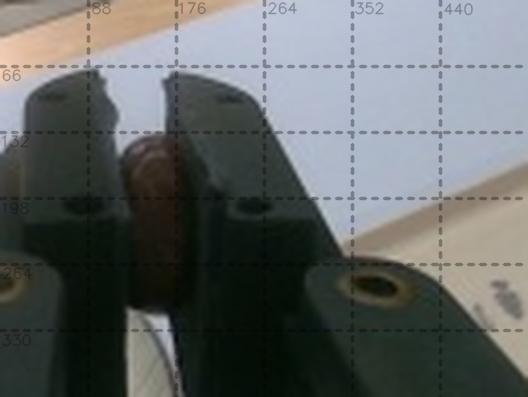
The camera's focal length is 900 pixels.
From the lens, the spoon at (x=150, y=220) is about 4 in away.
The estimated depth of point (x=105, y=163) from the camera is 4 in.
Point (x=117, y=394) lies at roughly 3 in from the camera.
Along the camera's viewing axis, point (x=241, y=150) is 4 in out.
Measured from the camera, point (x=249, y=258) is 3 in away.
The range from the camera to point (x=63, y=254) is 3 in.
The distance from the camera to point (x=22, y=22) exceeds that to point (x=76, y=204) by 77 in.
